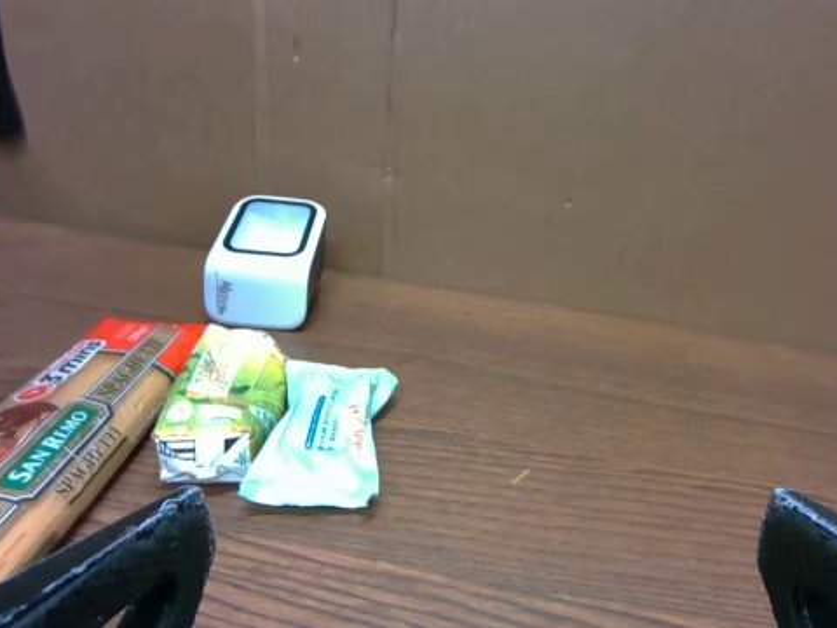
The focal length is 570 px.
Prompt: What forward distance along the tool axis separates the fingertips from the teal packet?
Response: 18.7 centimeters

Prompt: right shift needed to reach the teal packet? Yes or no?
Response: No

